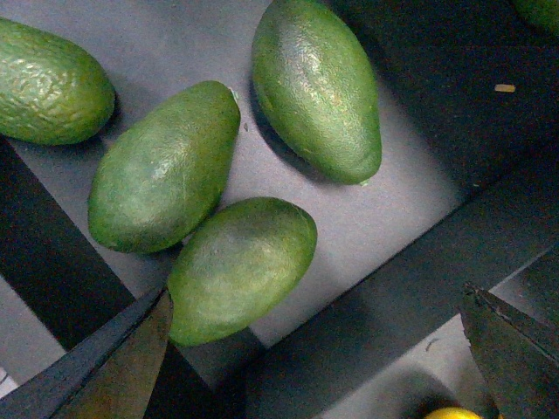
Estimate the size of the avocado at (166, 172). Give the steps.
Actual size: about 9.3 cm
Edge pixels: (96, 240), (237, 105)
Size in the image = sqrt((237 - 96)^2 + (240 - 105)^2) = 195 px
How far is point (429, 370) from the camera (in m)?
0.219
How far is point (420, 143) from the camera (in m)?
0.213
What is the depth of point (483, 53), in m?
0.209
